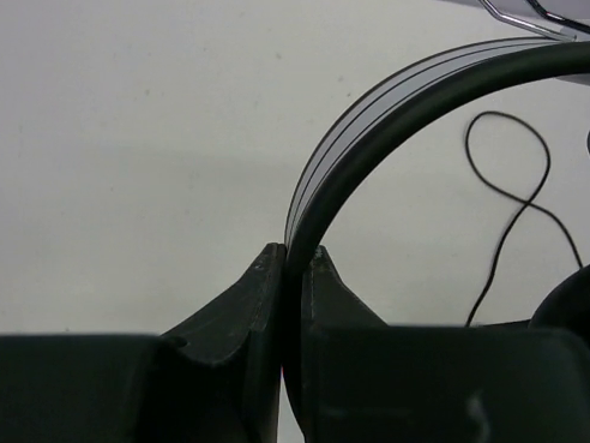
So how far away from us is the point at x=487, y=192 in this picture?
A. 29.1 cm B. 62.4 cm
B
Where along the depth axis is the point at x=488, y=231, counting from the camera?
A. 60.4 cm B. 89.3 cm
A
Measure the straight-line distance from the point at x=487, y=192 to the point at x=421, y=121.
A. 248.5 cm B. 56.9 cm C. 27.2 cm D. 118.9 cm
B
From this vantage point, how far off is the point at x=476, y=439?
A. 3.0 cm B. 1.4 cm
A
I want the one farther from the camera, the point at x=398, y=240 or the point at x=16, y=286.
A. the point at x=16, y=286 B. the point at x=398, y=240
B
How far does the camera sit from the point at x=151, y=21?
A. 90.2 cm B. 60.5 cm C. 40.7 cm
B
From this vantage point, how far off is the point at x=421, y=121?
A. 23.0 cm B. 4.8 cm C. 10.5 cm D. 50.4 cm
C
